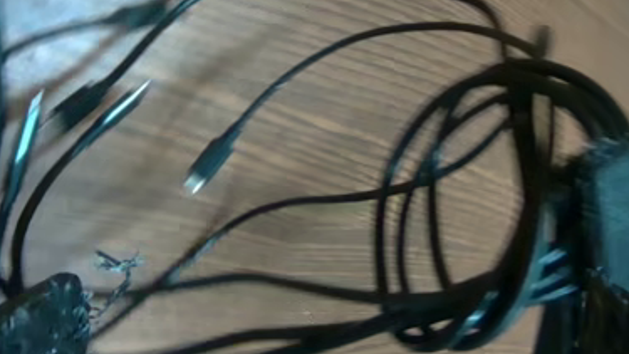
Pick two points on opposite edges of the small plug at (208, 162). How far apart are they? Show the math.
Actual span ~ 4.8 cm
Edges: (187, 190), (235, 130)
Span in pixels = sqrt((235 - 187)**2 + (190 - 130)**2) = 77 px
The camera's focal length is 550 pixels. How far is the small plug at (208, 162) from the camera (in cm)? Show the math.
Distance = focal length * actual span / span in pixels = 550 * 4.8 / 77 = 34.3 cm
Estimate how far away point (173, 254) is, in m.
0.339
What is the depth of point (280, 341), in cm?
39.4
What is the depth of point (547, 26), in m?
0.549
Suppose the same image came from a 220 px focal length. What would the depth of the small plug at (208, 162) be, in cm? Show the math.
Distance = focal length * actual span / span in pixels = 220 * 4.8 / 77 = 13.7 cm
